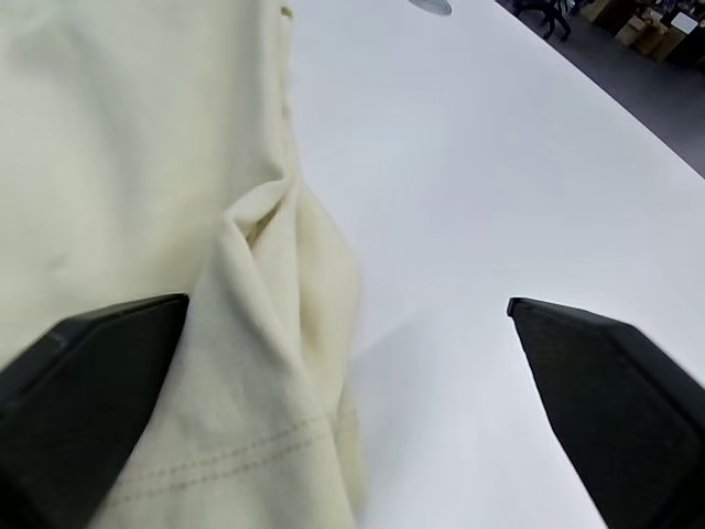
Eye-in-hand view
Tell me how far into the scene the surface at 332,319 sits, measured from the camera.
roughly 10.5 cm

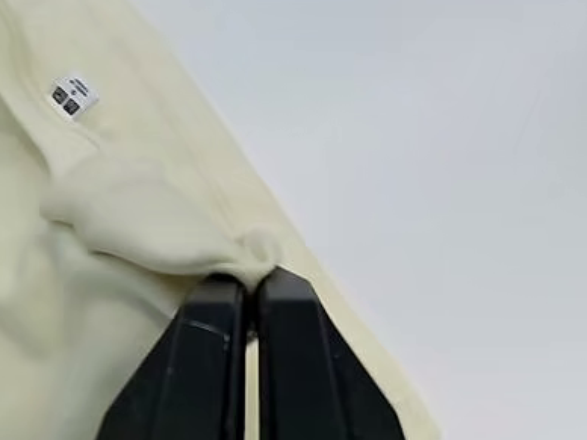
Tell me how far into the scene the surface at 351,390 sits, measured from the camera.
roughly 6.4 cm

